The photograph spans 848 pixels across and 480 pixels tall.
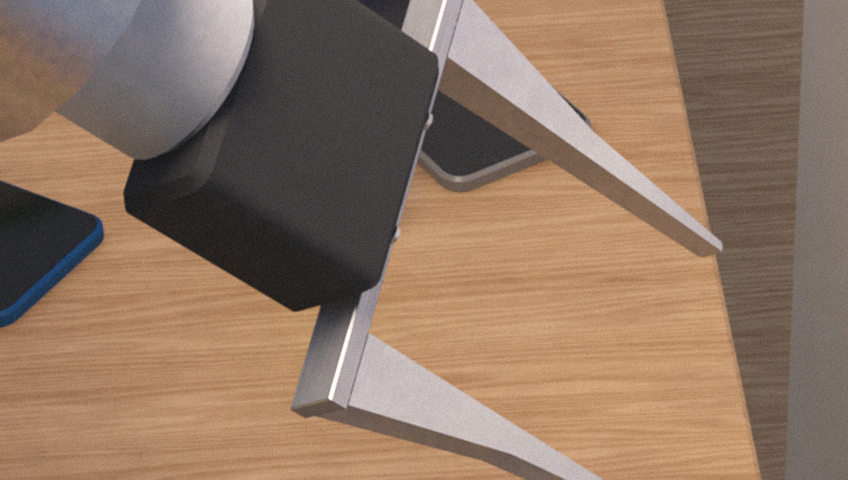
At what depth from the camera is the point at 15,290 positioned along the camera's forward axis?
117.1cm

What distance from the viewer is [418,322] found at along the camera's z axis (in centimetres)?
115.6

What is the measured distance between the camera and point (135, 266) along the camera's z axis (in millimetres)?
1192

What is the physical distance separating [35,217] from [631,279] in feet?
0.80

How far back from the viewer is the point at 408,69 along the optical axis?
76.0 cm

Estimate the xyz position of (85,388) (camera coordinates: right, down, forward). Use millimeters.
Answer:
(-130, 57, 1135)

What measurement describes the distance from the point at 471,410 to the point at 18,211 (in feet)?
1.58

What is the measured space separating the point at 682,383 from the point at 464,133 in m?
0.17

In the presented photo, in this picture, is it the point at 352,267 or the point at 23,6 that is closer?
the point at 23,6

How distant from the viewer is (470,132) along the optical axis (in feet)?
4.06

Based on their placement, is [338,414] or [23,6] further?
[338,414]

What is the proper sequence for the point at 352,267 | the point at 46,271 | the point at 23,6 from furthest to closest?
the point at 46,271
the point at 352,267
the point at 23,6

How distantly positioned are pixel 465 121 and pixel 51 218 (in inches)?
7.03

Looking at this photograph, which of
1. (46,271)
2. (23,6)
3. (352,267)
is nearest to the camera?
(23,6)

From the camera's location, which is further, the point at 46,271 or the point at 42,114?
the point at 46,271

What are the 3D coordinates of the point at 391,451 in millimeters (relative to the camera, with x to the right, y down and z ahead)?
(-12, 79, 1099)

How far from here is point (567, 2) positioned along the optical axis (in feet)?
4.35

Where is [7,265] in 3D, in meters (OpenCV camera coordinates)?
(-0.167, 0.010, 1.183)

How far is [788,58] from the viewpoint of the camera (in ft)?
9.29

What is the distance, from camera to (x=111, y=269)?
46.90 inches

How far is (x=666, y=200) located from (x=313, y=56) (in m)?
0.14

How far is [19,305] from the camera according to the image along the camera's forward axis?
3.823ft

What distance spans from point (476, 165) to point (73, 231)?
16.7 centimetres
